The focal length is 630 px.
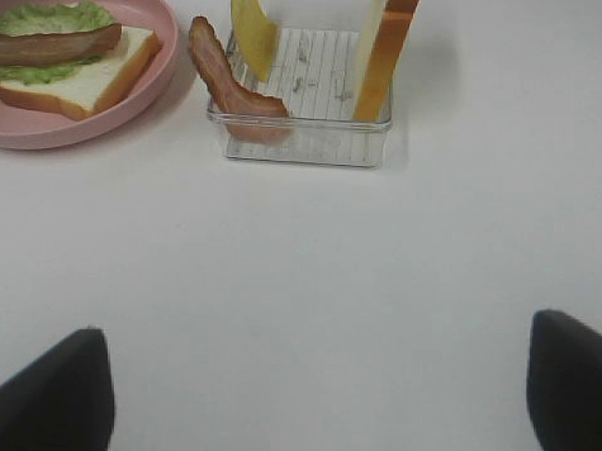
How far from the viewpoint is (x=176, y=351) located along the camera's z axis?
38.9cm

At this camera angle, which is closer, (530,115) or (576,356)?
(576,356)

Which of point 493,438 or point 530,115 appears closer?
point 493,438

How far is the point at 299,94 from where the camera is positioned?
1.742ft

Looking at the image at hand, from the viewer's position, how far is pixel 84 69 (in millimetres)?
517

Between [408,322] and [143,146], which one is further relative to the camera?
[143,146]

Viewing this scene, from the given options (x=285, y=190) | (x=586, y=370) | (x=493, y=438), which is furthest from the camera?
(x=285, y=190)

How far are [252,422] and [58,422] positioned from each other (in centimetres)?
27.6

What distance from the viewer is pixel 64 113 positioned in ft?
1.674

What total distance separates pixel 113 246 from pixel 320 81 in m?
0.224

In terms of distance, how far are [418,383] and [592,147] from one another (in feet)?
0.805

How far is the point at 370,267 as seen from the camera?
1.387 feet

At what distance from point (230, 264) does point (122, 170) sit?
123mm

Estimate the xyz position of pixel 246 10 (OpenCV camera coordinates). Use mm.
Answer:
(-46, -180, 526)

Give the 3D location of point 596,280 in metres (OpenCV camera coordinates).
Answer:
(0.192, 0.036, 0.414)

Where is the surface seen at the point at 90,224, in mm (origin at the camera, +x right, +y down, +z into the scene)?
(-148, -1, 450)

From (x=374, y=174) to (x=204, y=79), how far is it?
14.3cm

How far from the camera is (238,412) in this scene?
14.40 inches

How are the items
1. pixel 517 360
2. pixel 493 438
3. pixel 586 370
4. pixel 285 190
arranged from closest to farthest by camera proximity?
pixel 586 370, pixel 493 438, pixel 517 360, pixel 285 190

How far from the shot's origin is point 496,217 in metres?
0.446

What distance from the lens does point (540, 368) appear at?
115 millimetres

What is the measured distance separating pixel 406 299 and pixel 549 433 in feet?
0.968

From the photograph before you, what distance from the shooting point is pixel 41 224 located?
17.77 inches
